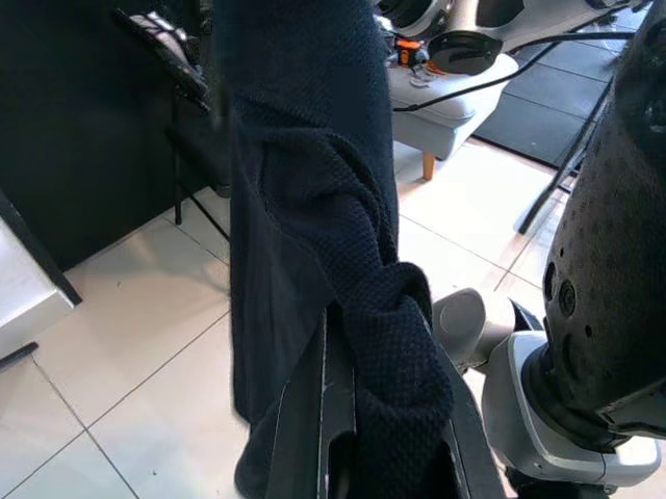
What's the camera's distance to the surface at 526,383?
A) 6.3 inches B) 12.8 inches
B) 12.8 inches
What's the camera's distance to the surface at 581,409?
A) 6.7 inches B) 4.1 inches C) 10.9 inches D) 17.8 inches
C) 10.9 inches
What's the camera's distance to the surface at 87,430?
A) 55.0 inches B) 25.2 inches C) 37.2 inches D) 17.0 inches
C) 37.2 inches
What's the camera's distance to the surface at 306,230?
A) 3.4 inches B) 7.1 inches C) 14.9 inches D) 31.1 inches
A) 3.4 inches
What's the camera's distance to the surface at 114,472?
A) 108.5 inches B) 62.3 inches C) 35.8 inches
C) 35.8 inches
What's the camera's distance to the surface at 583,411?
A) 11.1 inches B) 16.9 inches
A) 11.1 inches
